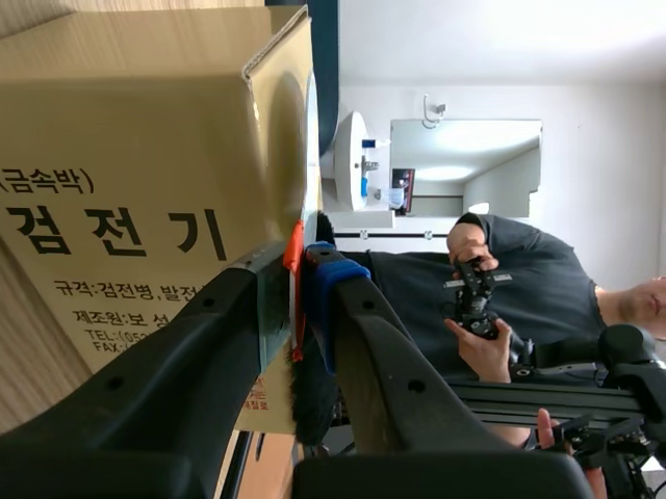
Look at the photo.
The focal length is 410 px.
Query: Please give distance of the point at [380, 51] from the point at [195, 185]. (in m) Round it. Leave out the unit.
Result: 2.2
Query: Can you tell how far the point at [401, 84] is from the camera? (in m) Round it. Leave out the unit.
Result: 2.4
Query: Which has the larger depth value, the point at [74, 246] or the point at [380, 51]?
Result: point at [380, 51]
